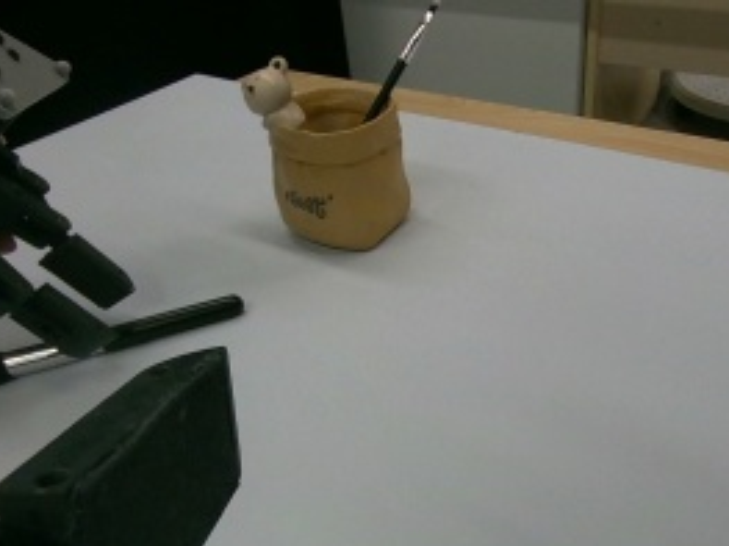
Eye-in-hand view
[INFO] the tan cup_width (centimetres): 7.3
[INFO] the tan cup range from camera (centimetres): 34.2
